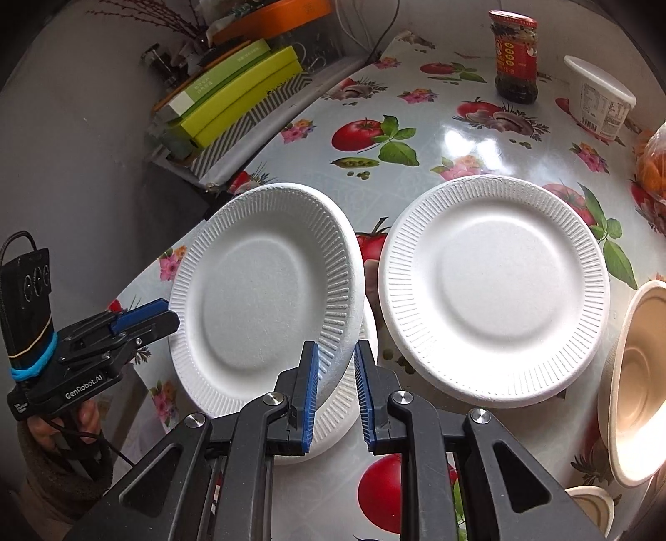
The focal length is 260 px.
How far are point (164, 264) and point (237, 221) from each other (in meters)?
0.187

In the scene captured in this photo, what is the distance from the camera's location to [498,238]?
16.0cm

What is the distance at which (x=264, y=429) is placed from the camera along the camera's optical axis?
0.207 feet

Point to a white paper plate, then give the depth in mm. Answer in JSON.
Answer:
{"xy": [262, 291], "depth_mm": 162}

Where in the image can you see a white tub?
(600, 100)

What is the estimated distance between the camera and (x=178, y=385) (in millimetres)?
223

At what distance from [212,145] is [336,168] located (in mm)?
274

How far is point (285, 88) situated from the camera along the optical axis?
0.401 metres

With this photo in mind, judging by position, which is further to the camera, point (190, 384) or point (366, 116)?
point (366, 116)

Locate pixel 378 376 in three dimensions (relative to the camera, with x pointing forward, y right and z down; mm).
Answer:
(91, 18, 35)

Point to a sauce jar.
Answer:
(516, 54)

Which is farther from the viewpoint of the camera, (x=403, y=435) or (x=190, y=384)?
(x=190, y=384)

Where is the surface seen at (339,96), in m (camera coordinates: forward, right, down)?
(0.337, 0.012, -0.304)

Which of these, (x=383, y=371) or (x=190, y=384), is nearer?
(x=383, y=371)

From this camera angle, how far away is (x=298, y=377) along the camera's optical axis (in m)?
0.091

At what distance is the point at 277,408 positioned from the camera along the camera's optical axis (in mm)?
72

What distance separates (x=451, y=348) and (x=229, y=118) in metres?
0.481

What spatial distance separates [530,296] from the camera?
0.442ft

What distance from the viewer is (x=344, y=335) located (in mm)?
122

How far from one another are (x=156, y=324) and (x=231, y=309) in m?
0.064
